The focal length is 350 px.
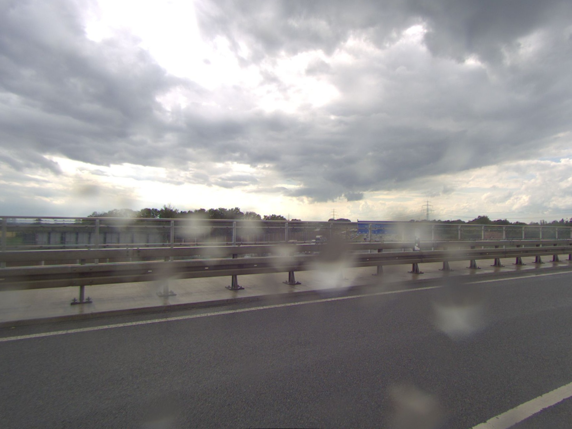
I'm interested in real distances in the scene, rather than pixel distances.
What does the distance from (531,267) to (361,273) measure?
6.40m

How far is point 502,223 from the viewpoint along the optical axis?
58.1 feet

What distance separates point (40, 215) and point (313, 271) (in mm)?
6520

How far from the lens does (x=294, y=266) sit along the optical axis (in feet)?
24.3

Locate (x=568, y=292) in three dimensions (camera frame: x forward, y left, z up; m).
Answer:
(7.45, -5.97, -1.59)

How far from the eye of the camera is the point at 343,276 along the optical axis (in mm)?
8276

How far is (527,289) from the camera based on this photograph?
305 inches

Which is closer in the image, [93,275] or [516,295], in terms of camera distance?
[93,275]

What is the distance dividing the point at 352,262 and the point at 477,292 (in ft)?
8.58

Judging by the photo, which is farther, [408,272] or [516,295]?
[408,272]

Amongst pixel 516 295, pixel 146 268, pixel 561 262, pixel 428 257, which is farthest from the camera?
pixel 561 262

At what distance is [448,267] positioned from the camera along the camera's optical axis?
33.4ft

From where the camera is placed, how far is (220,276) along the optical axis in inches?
315

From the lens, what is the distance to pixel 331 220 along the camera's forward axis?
1234 centimetres

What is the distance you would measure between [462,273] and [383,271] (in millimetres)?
2338

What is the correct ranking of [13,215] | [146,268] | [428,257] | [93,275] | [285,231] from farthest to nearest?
[285,231] > [428,257] > [13,215] > [146,268] > [93,275]

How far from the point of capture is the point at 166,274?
6039mm

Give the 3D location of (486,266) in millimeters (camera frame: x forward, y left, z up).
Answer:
(10756, -6122, -1531)

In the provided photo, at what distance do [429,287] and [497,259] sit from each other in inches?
227

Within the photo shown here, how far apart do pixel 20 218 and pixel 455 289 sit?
9.64 metres

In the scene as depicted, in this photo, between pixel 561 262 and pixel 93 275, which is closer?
pixel 93 275

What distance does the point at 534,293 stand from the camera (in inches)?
286

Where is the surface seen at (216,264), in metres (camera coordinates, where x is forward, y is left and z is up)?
(6.59, 1.30, -0.89)
